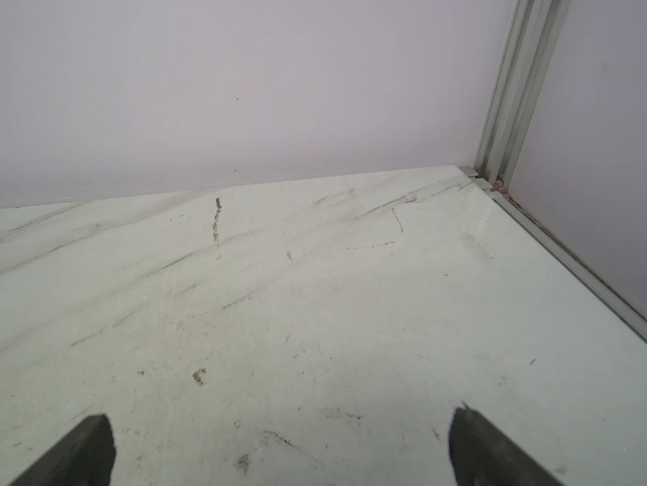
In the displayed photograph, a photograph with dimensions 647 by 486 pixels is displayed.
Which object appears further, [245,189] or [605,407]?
[245,189]

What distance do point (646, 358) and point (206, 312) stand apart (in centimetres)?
28.2

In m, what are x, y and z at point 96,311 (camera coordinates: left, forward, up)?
(0.171, 0.248, -0.048)

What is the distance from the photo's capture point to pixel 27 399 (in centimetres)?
19.7

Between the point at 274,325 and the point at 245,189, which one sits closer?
the point at 274,325

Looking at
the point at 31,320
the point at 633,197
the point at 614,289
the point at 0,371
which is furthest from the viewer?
the point at 614,289

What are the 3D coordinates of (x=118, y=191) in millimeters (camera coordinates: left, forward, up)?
(239, 385, 56)

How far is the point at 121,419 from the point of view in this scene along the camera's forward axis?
0.193 meters

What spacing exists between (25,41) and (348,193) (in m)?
0.337

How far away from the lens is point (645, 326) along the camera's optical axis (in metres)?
0.289

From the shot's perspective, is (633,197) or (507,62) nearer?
(633,197)

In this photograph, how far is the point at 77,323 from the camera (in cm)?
23.9

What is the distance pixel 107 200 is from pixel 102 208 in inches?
0.58

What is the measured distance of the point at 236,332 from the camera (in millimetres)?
243

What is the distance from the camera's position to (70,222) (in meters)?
0.329

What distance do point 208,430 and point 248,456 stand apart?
0.086 ft

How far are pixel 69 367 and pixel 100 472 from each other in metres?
0.168

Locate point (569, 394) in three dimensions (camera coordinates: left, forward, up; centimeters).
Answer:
(-13.7, 22.7, -7.9)

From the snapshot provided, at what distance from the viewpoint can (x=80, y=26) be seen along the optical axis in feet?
0.957

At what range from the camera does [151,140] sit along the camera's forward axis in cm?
36.2

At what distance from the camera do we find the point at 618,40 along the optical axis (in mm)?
313

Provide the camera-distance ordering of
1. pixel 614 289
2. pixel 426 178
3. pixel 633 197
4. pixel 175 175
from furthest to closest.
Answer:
pixel 426 178 → pixel 175 175 → pixel 614 289 → pixel 633 197

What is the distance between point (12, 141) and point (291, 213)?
0.301m
